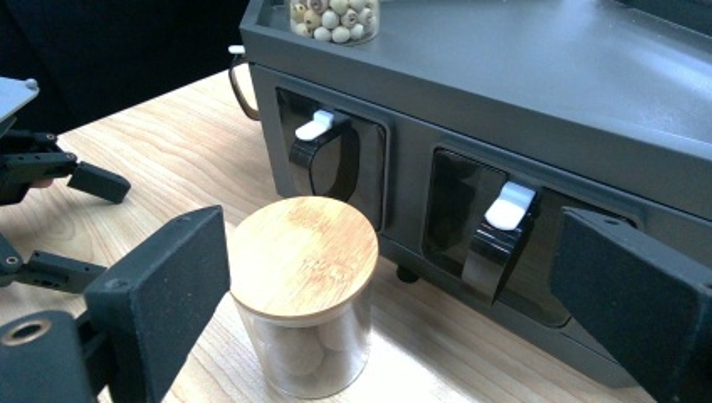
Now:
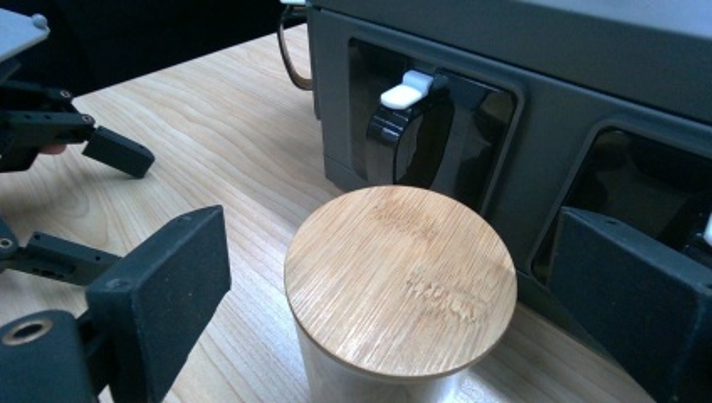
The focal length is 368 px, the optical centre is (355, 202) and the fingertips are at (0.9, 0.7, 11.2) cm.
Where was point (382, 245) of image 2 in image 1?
[291, 237]
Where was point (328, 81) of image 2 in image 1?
[267, 118]
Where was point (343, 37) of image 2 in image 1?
[271, 86]
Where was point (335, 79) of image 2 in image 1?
[271, 117]
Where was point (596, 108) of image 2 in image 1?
[433, 135]
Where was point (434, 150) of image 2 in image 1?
[345, 168]
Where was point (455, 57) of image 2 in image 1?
[345, 101]
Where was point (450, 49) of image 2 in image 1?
[341, 94]
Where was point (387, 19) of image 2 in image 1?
[299, 72]
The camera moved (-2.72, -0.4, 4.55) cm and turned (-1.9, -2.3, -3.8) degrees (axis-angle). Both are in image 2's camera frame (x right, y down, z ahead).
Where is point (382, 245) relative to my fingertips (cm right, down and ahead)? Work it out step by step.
Match in image 1: (291, 237)
Lens distortion: small
With the camera's turn undone = (291, 237) rotated by (1.9, 2.3, 3.8) degrees = (304, 221)
Disparity in x = 304 - 382 = -78 px
Pixels from centre = 304 - 355 = -51 px
Depth = (focal length * move right - pixels from centre * move ahead) / disparity = (368 * (-2.72) - (-51) * 4.55) / (-78) = (-1000.96 - (-232.05)) / (-78) = -768.91 / (-78) = 9.9 cm
Right of the camera = (x - centre x) * depth / focal length = (382 - 355) * 9.9 / 368 = 0.7 cm
Down from the camera = (y - centre y) * depth / focal length = (245 - 202) * 9.9 / 368 = 1.2 cm
From the fingertips = (right, down, depth) - fingertips = (0.7, 1.2, 9.9) - (0.9, 0.7, 11.2) = (-0.2, 0.5, -1.3) cm
Between the fingers? yes
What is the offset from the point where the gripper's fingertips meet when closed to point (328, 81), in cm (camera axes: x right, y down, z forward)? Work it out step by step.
Match in image 1: (267, 118)
Lens distortion: small
With the camera's turn undone = (267, 118) rotated by (1.9, 2.3, 3.8) degrees = (288, 101)
Disparity in x = 288 - 328 = -40 px
Pixels from centre = 288 - 355 = -67 px
Depth = (focal length * move right - pixels from centre * move ahead) / disparity = (368 * (-2.72) - (-67) * 4.55) / (-40) = (-1000.96 - (-304.85)) / (-40) = -696.11 / (-40) = 17.4 cm
Right of the camera = (x - centre x) * depth / focal length = (328 - 355) * 17.4 / 368 = -1.3 cm
Down from the camera = (y - centre y) * depth / focal length = (81 - 202) * 17.4 / 368 = -5.7 cm
From the fingertips = (right, down, depth) - fingertips = (-1.3, -5.7, 17.4) - (0.9, 0.7, 11.2) = (-2.2, -6.4, 6.2) cm
Between the fingers? no
